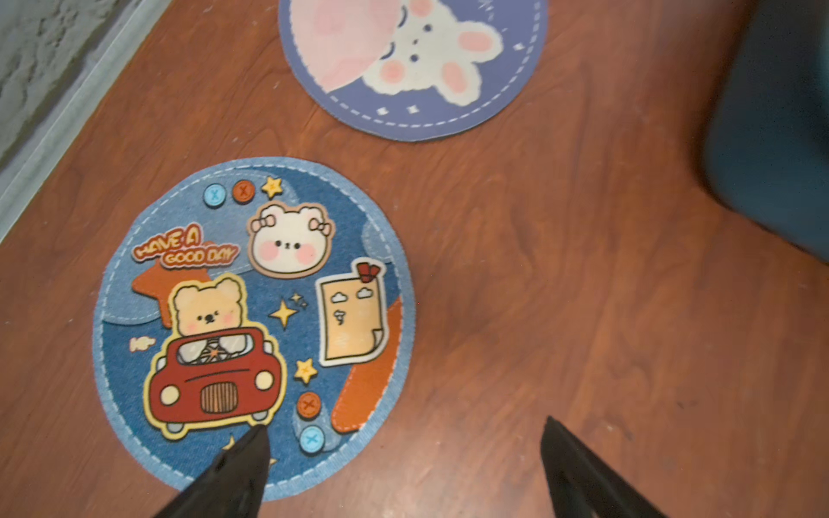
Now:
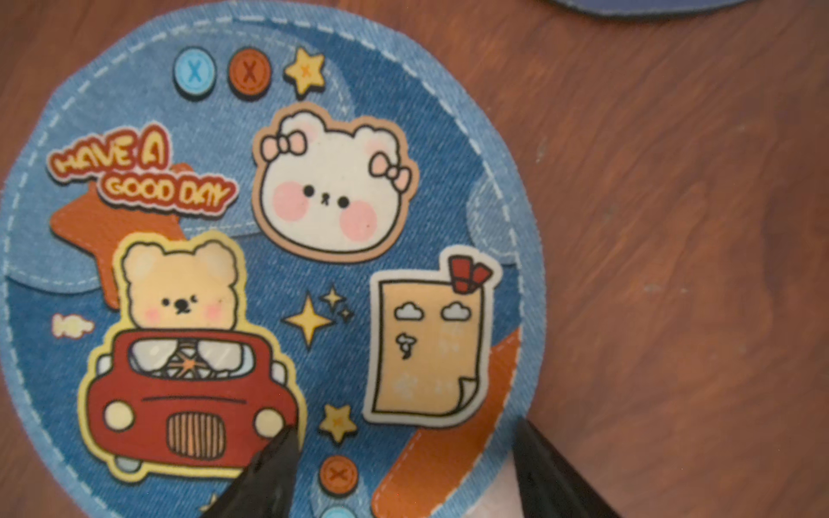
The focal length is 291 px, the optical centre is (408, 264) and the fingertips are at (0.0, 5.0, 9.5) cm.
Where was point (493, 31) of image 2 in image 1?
[362, 155]
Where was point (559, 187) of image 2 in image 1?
[408, 220]
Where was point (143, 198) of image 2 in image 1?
[186, 262]
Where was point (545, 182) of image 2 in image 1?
[401, 219]
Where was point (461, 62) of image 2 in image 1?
[349, 171]
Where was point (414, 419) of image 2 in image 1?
[350, 360]
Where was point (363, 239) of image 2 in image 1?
[309, 263]
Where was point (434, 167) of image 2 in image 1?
[342, 221]
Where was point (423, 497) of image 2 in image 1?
[362, 408]
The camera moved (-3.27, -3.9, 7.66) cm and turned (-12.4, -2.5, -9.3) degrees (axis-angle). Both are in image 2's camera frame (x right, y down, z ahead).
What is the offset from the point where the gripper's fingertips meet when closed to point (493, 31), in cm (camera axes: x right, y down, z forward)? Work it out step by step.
Match in image 1: (362, 155)
Lens distortion: small
With the camera's turn undone = (362, 155) rotated by (12.4, 2.5, 9.3) degrees = (396, 71)
Parallax in x = 396 − 493 = -97 px
Pixels from centre = 396 − 408 = -12 px
Depth = (focal length × move right − pixels from centre × move ahead) / parallax = (291 × (-3.27) − (-12) × 7.66) / (-97) = (-951.57 − (-91.92)) / (-97) = -859.65 / (-97) = 8.9 cm
Right of the camera ≈ 2.6 cm
Down from the camera ≈ -6.7 cm
From the fingertips = (right, down, depth) − fingertips = (2.6, -6.7, 8.9) − (0.0, 5.0, 9.5) = (2.6, -11.7, -0.6) cm
Between the fingers? no
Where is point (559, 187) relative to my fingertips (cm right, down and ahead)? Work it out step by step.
Match in image 1: (408, 220)
Lens distortion: small
With the camera's turn undone = (408, 220) rotated by (12.4, 2.5, 9.3) degrees = (434, 154)
Parallax in x = 434 − 559 = -125 px
Pixels from centre = 434 − 408 = 26 px
Depth = (focal length × move right − pixels from centre × move ahead) / parallax = (291 × (-3.27) − 26 × 7.66) / (-125) = (-951.57 − 199.16) / (-125) = -1150.73 / (-125) = 9.2 cm
Right of the camera = (x − centre x) × depth / focal length = (559 − 408) × 9.2 / 291 = 4.8 cm
Down from the camera = (y − centre y) × depth / focal length = (187 − 264) × 9.2 / 291 = -2.4 cm
From the fingertips = (right, down, depth) − fingertips = (4.8, -2.4, 9.2) − (0.0, 5.0, 9.5) = (4.8, -7.4, -0.3) cm
Between the fingers? no
